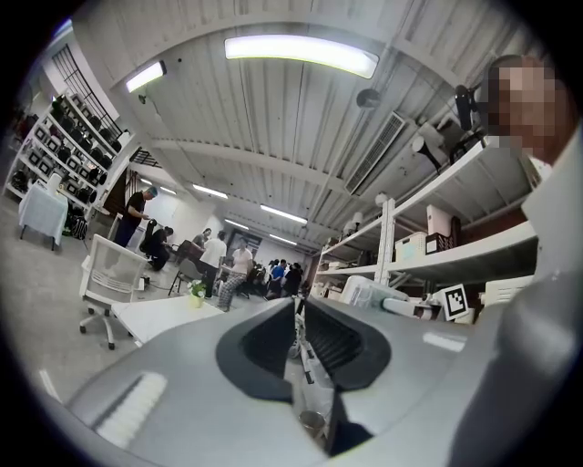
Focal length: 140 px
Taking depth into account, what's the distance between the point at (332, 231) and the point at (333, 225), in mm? Approximately 278 millimeters.
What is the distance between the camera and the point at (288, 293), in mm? 3799 millimeters, roughly.
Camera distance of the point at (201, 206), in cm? Estimated at 475.0 centimeters.
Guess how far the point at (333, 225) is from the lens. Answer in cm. It's 397.5 centimeters away.
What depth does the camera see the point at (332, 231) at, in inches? Roughly 165.4 inches from the viewpoint.
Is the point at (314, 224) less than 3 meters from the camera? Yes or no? No.
